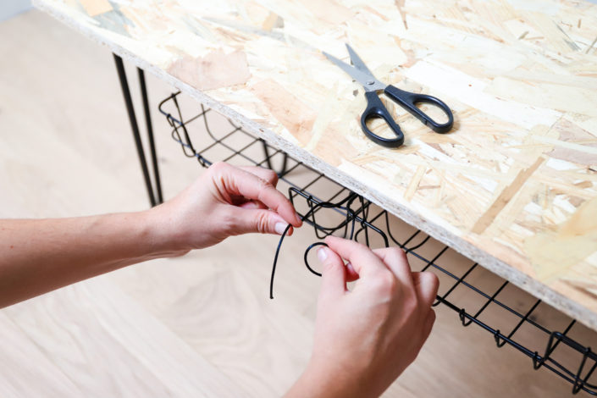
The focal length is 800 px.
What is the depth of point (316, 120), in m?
0.856
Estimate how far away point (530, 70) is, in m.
0.910
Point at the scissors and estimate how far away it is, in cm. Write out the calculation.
Location: (395, 96)
Opposite edges: (323, 54), (445, 132)
Size in pixels = √((445 − 323)² + (132 − 54)²) = 145 px
Physical size ≈ 15.6 cm
Depth = focal length × physical size ÷ size in pixels = 800 × 15.6 ÷ 145 = 86.1 cm
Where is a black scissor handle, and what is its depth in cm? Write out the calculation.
Location: (418, 113)
Opposite edges: (385, 87), (452, 124)
Size in pixels = √((452 − 385)² + (124 − 87)²) = 77 px
Physical size ≈ 8.3 cm
Depth = focal length × physical size ÷ size in pixels = 800 × 8.3 ÷ 77 = 86.2 cm
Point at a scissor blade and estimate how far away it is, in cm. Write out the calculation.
Location: (357, 74)
Opposite edges: (323, 52), (382, 89)
Size in pixels = √((382 − 323)² + (89 − 52)²) = 70 px
Physical size ≈ 7.8 cm
Depth = focal length × physical size ÷ size in pixels = 800 × 7.8 ÷ 70 = 89.1 cm
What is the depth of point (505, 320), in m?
1.177
